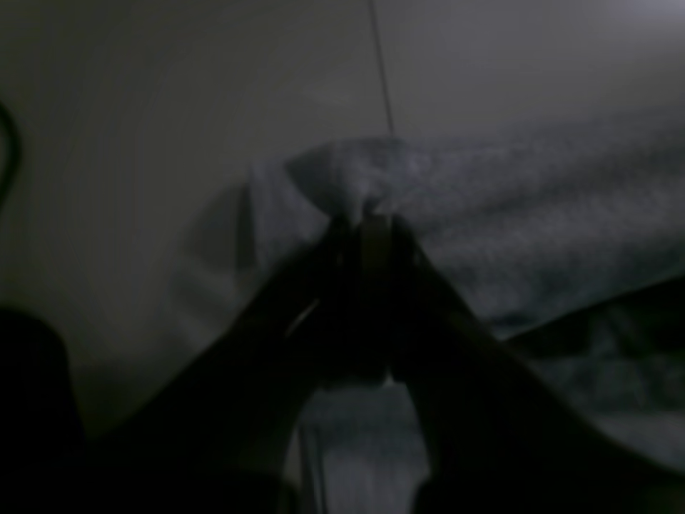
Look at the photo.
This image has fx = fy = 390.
depth at the spot at [539, 93]: 17 centimeters
distance the spot at [539, 93] to the spot at [158, 125]: 17 centimeters
the spot at [150, 111]–the spot at [98, 123] distance: 2 centimeters
the spot at [232, 287] distance from viewpoint: 17 centimeters
camera-to-spot at [158, 125] distance: 17 centimeters
